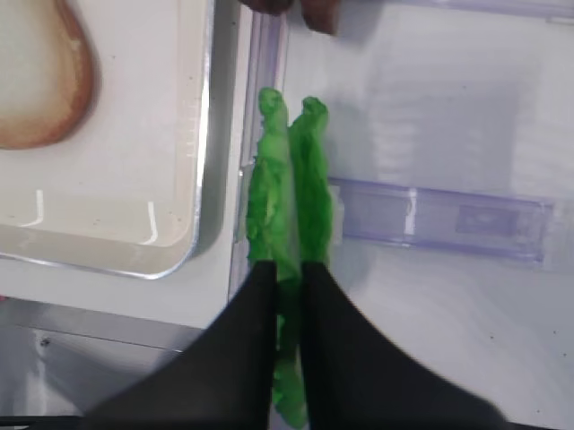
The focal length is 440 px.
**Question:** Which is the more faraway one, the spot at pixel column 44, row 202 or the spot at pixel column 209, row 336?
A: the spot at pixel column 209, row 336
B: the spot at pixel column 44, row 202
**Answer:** B: the spot at pixel column 44, row 202

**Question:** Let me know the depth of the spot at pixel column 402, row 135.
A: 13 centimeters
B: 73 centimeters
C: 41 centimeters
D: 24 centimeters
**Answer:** D: 24 centimeters

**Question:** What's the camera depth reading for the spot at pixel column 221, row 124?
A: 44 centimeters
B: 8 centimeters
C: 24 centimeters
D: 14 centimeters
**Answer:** C: 24 centimeters

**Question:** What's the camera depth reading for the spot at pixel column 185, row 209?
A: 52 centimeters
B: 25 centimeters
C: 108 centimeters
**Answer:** B: 25 centimeters

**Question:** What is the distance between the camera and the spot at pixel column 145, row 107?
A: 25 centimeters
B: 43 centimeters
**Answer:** A: 25 centimeters

